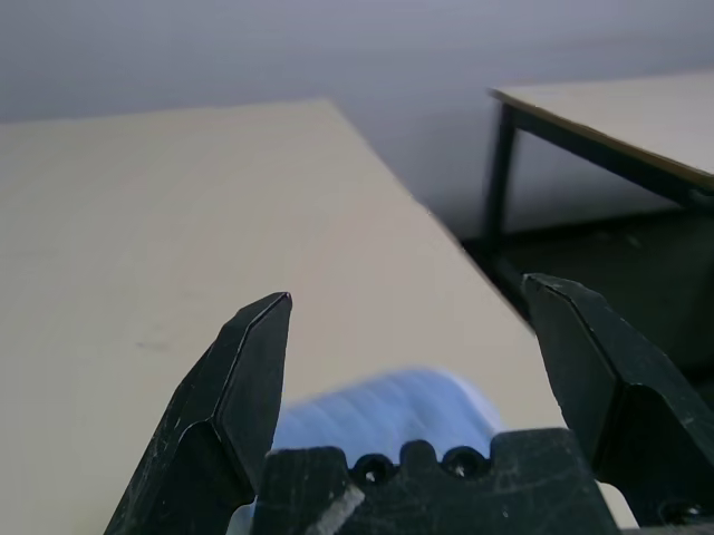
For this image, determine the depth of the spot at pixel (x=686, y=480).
Estimated at 6.6cm.
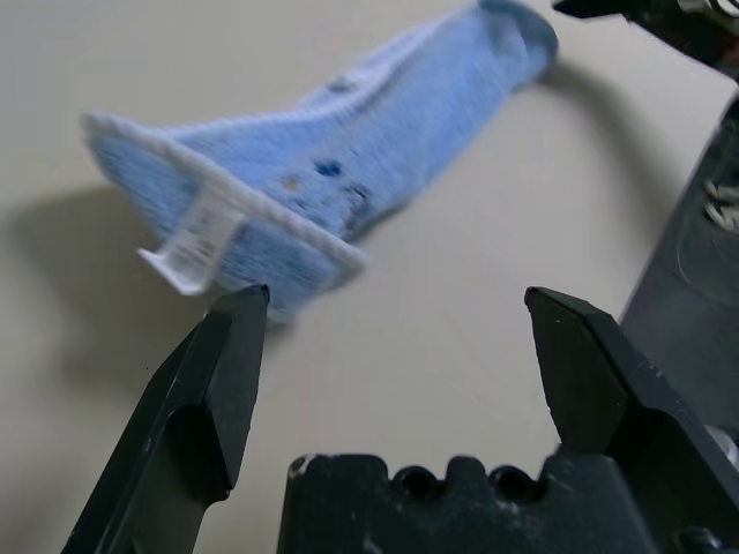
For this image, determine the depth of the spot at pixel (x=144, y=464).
Estimated at 6.5cm.
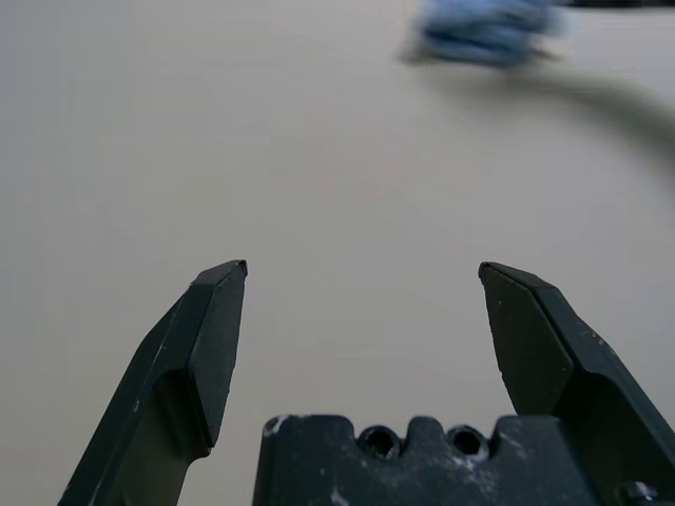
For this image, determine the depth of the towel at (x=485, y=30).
Estimated at 46.1cm.
